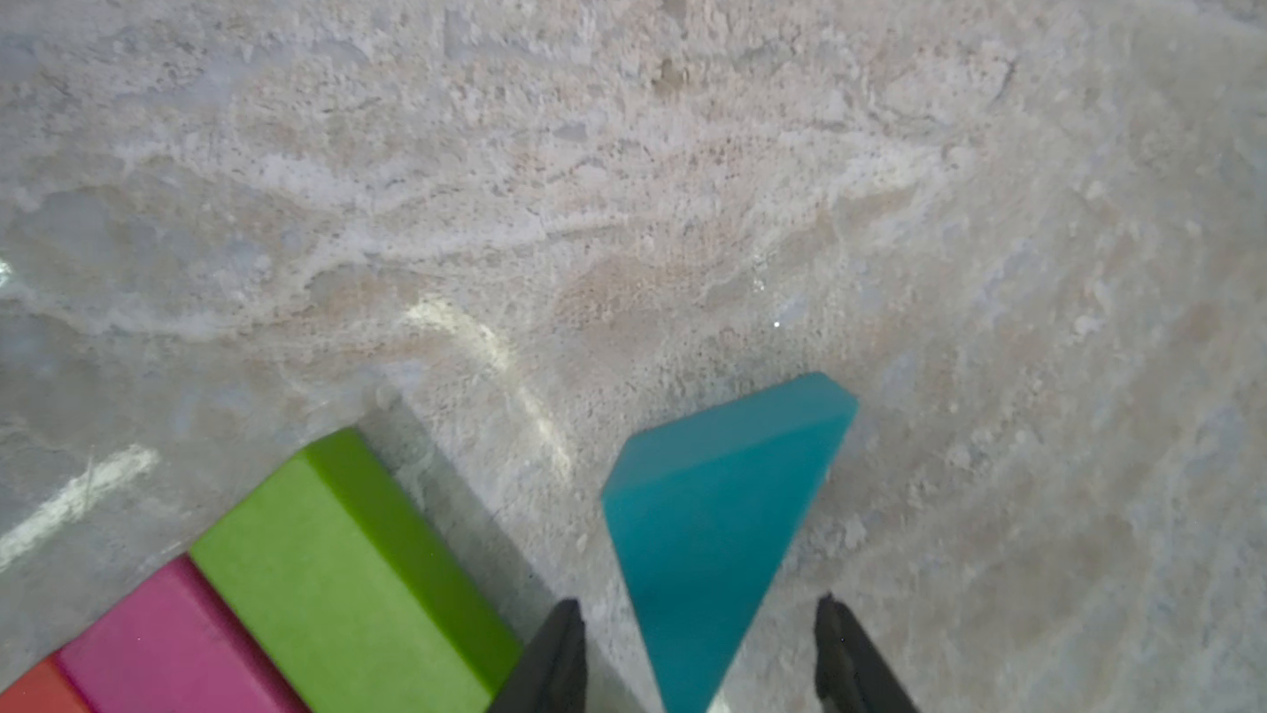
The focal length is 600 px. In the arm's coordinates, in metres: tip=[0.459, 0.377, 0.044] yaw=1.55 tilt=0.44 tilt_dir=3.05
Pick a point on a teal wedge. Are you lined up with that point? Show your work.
Teal wedge: at (711, 533)
Where the gripper would land: (712, 617)
Gap right in the picture: about 0.000 m
Gap up in the picture: about 0.013 m
Picture right, in the arm's axes = (cos(yaw), sin(yaw)) = (cos(1.55), sin(1.55)) = (0.021, 1.000)
Picture up, in the arm's axes = (-sin(yaw), cos(yaw)) = (-1.000, 0.021)
Move = gap right * picture right + gap up * picture up = 0.000 * (0.021, 1.000) + 0.013 * (-1.000, 0.021) = (-0.013, 0.000) m
Goal = tip + move = (0.459, 0.377) + (-0.013, 0.000) = (0.446, 0.377) m
Distance to move = sqrt((-0.013)^2 + 0.000^2) = 0.013 m
Lined up (within 0.02 m)? 0.013 < 0.02, so yes
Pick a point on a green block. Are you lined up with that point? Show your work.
Green block: at (339, 569)
Where the gripper would land: (712, 617)
Gap right in the picture: about -0.067 m
Gap up in the picture: about 0.003 m
Picture right, in the arm's axes = (cos(yaw), sin(yaw)) = (cos(1.55), sin(1.55)) = (0.021, 1.000)
Picture up, in the arm's axes = (-sin(yaw), cos(yaw)) = (-1.000, 0.021)
Move = gap right * picture right + gap up * picture up = -0.067 * (0.021, 1.000) + 0.003 * (-1.000, 0.021) = (-0.004, -0.067) m
Goal = tip + move = (0.459, 0.377) + (-0.004, -0.067) = (0.455, 0.310) m
Distance to move = sqrt((-0.004)^2 + (-0.067)^2) = 0.067 m
Lined up (within 0.02 m)? 0.067 >= 0.02, so no
